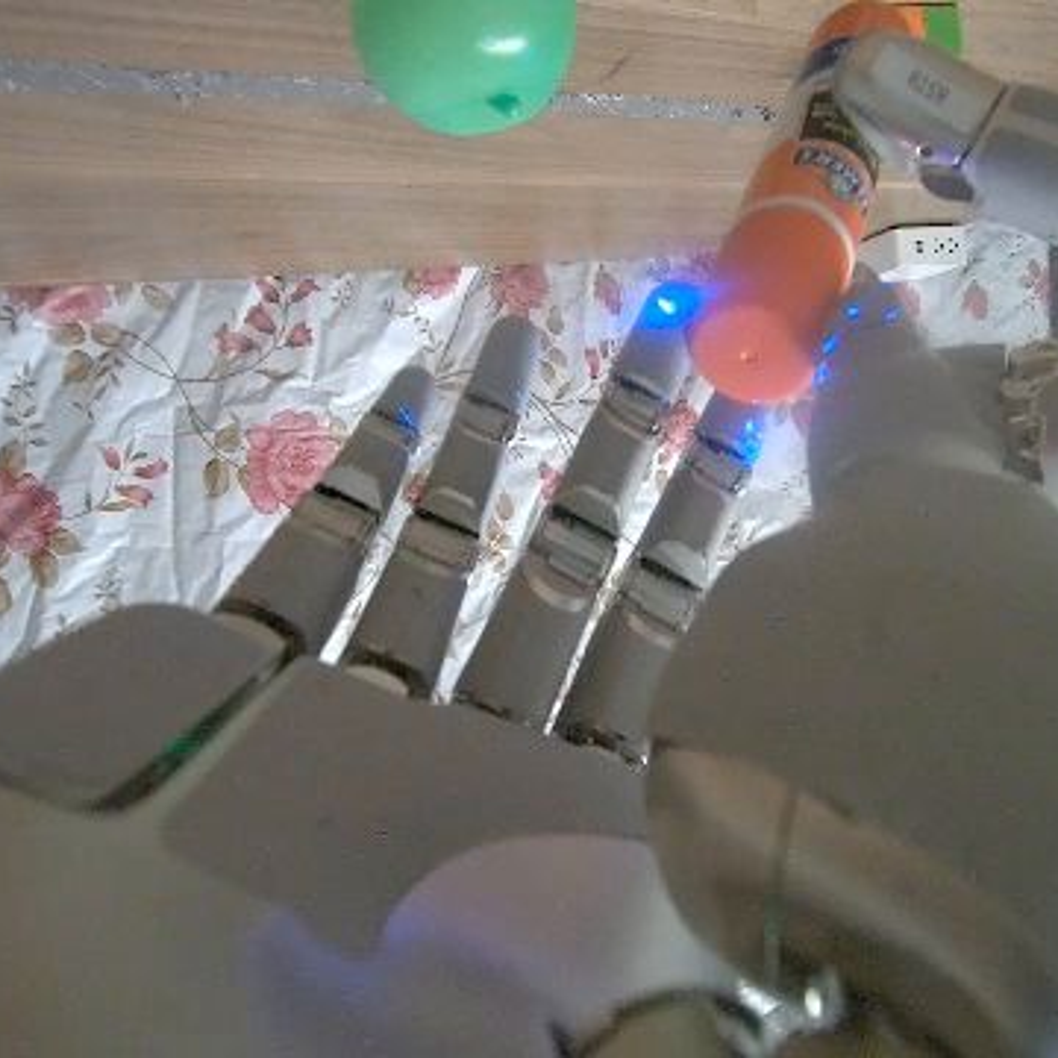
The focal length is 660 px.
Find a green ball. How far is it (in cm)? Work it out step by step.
Location: (465, 57)
Edges: (365, 67), (565, 67)
Span in the image = 565 − 365 = 200 px
Physical span ≈ 6.2 cm
Depth = focal length × physical span / span in the image = 660 × 6.2 / 200 = 20.5 cm
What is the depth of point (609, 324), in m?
0.678
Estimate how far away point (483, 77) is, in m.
0.202
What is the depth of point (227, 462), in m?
0.540
